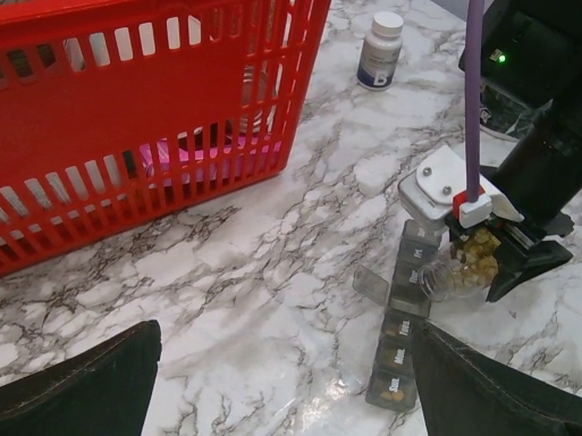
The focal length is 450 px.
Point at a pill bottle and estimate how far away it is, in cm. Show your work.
Pixel: (382, 42)
Edges: (363, 46), (398, 55)
Size in pixels = sqrt((398 - 363)**2 + (55 - 46)**2) = 36 px
Actual size ~ 4.8 cm
Depth = focal length * actual size / size in pixels = 450 * 4.8 / 36 = 60.0 cm
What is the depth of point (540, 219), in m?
0.322
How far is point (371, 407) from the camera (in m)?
0.379
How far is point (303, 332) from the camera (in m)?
0.410
